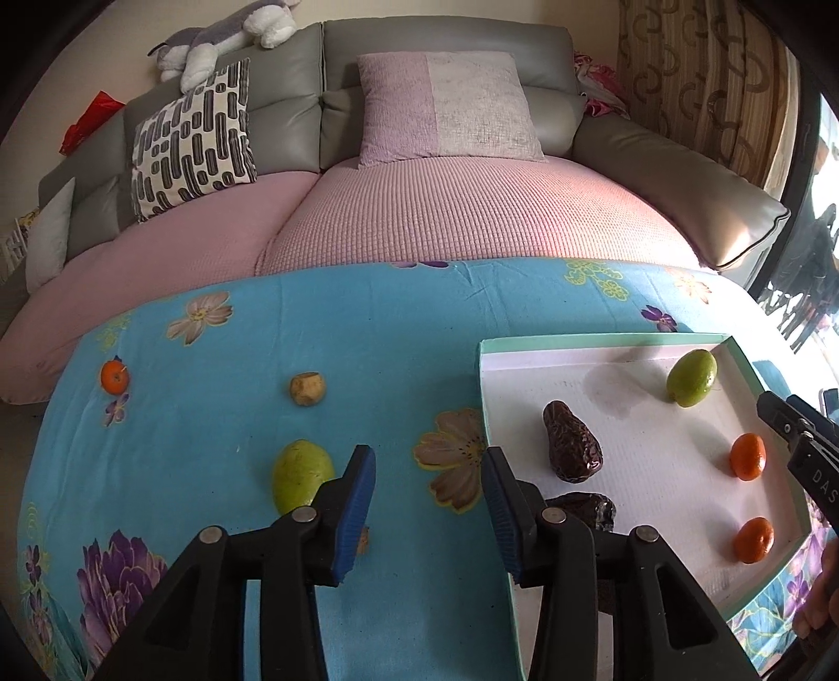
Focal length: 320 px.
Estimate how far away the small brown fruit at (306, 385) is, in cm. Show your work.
Real size ≈ 2.4 cm
Endpoints: (304, 373), (311, 406)
Size in the image = √((311 - 304)² + (406 - 373)²) = 34 px
Depth = focal length × real size / size in the image = 320 × 2.4 / 34 = 22.6 cm
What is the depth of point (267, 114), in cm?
58.9
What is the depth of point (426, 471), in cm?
19.3
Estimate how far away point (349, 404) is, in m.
0.22
